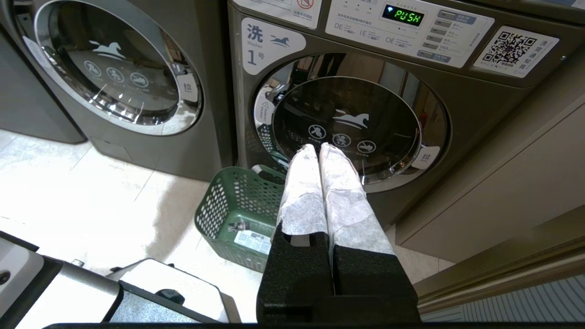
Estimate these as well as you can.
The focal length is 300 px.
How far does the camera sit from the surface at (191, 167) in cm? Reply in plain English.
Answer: The distance from the camera to the surface at (191, 167) is 122.3 centimeters.
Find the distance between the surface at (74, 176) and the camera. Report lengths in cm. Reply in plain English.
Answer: The surface at (74, 176) lies at roughly 125.1 centimeters from the camera.
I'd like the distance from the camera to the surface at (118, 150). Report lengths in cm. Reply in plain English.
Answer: Relative to the camera, the surface at (118, 150) sits at a depth of 123.8 centimeters.
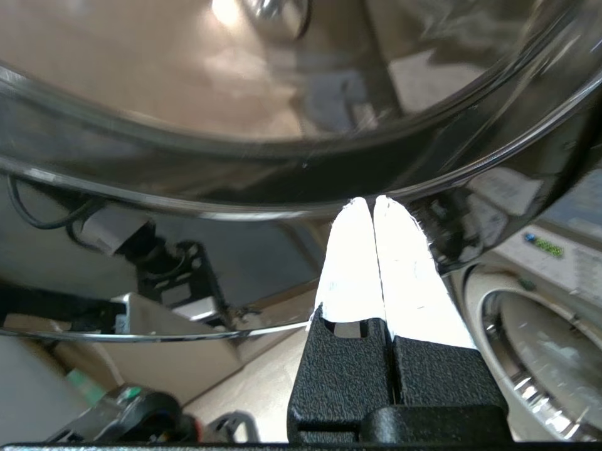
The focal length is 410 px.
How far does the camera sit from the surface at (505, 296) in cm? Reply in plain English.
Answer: The distance from the camera to the surface at (505, 296) is 76.0 centimeters.
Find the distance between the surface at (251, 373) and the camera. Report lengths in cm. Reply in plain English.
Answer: The surface at (251, 373) lies at roughly 185.6 centimeters from the camera.
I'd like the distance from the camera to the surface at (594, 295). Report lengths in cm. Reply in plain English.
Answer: Relative to the camera, the surface at (594, 295) sits at a depth of 52.5 centimeters.
